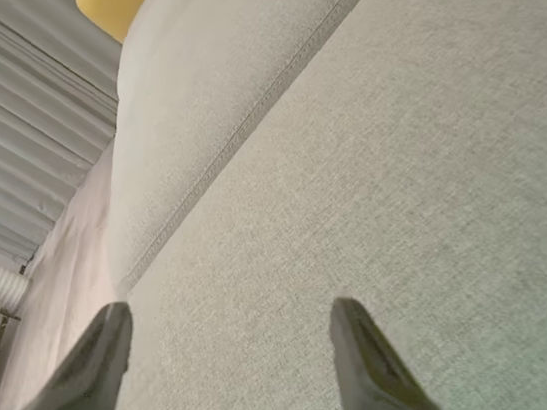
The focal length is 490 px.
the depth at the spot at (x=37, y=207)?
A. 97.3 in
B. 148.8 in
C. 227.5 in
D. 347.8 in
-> B
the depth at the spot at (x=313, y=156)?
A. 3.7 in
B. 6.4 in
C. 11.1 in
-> C
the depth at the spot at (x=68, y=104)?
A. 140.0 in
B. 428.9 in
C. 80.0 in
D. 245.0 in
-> A
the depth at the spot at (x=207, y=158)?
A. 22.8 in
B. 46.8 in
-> A
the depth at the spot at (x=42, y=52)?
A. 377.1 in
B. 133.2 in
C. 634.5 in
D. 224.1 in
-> B
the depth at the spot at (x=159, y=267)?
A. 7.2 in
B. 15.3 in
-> B
